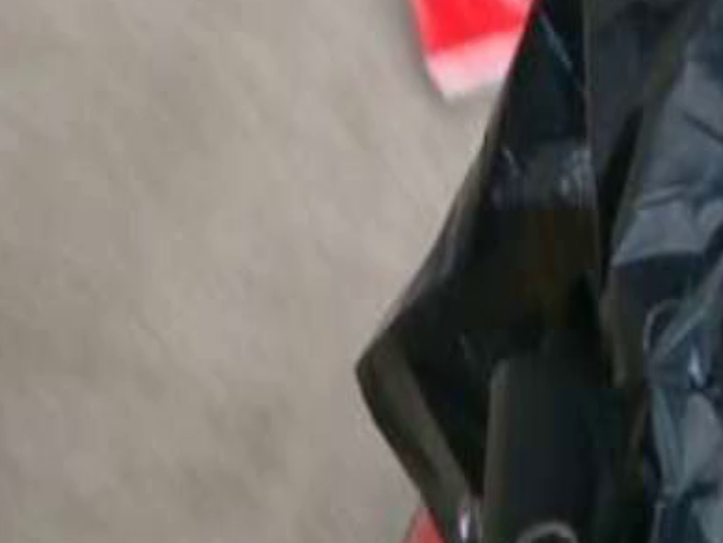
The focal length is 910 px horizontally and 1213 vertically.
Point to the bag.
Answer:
[703,45]

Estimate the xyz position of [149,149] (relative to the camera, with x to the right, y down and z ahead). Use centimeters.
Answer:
(-11.7, -5.2, 56.1)

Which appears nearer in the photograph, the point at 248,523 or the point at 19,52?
the point at 248,523

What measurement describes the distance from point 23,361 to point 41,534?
69 mm

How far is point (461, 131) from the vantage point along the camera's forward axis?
623mm

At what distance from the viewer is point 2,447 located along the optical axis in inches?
18.90

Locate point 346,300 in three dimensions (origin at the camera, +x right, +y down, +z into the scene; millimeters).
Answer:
(-7, 13, 556)

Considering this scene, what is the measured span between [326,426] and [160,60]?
198 millimetres

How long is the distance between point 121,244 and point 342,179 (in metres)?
0.13

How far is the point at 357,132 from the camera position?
1.976 ft

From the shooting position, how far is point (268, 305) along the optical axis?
542 millimetres

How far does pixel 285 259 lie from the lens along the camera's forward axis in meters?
0.56

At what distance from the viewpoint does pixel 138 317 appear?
52.2cm

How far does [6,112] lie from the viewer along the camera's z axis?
54.9 centimetres

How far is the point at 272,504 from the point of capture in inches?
19.63

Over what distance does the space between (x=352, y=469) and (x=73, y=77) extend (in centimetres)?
23.2
